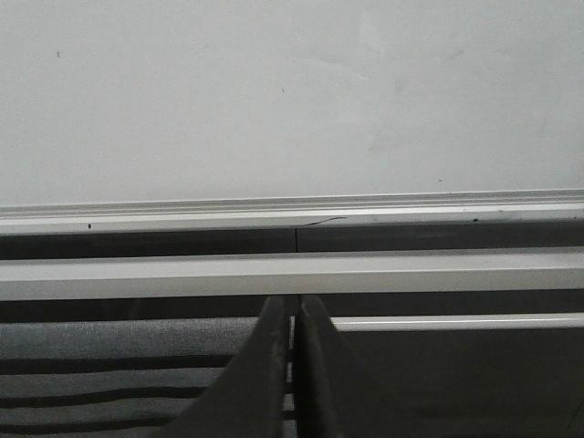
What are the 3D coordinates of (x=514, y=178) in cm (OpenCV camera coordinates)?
(11.2, -1.1, 22.9)

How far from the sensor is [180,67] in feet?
0.667

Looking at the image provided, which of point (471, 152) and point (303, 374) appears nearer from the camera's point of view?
point (303, 374)

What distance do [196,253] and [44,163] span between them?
0.299 ft

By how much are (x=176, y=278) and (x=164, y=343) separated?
61 millimetres

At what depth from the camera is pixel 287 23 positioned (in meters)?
0.193

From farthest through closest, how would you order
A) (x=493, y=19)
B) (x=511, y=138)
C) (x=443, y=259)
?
(x=443, y=259) → (x=511, y=138) → (x=493, y=19)

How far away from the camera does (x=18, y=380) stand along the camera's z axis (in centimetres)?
32.3

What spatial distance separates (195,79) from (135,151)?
0.049 m

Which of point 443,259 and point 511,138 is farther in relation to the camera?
point 443,259

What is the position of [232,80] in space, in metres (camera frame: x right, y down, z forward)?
(-0.027, -0.055, 0.204)

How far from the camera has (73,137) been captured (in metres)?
0.220

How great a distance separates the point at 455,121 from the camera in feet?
0.695

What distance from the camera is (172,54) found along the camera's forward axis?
202 millimetres

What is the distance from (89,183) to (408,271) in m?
0.185

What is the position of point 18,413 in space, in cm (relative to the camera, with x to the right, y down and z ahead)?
(-20.8, 16.2, 34.4)

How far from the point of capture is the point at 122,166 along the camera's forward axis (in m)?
0.229

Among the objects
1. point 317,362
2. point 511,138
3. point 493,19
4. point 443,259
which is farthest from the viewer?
point 443,259

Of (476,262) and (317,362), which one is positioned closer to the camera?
(317,362)

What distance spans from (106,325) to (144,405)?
85mm

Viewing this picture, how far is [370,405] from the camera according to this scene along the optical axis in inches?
2.71

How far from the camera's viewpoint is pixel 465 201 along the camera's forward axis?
238mm
